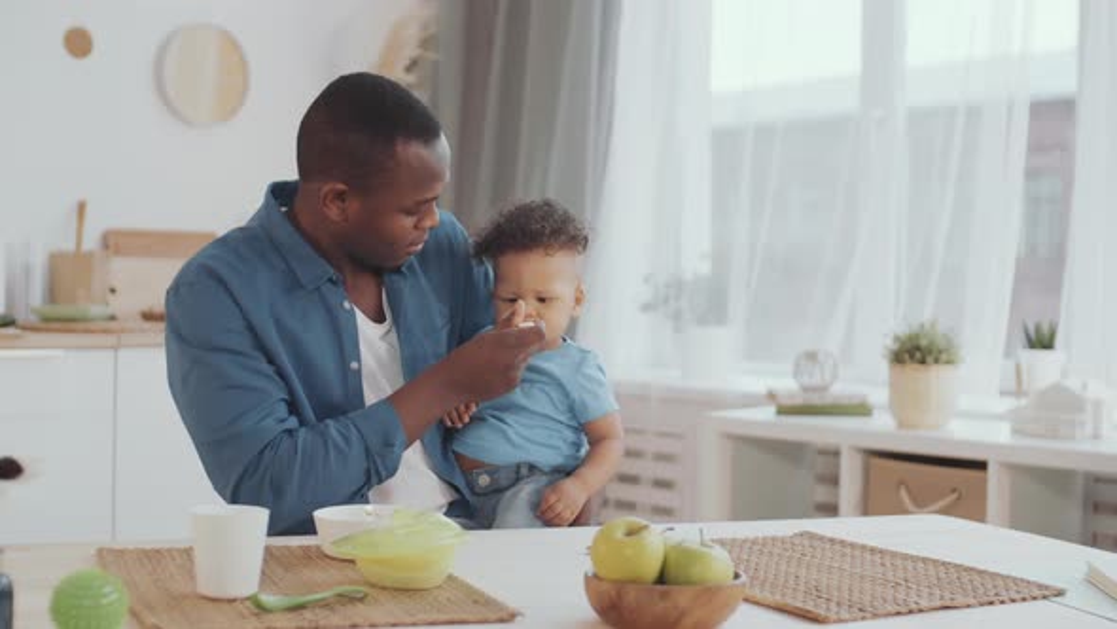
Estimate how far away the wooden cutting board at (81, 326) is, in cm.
352.0
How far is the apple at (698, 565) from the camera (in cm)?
126.1
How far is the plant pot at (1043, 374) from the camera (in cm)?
294.1
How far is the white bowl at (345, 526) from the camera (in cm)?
155.4
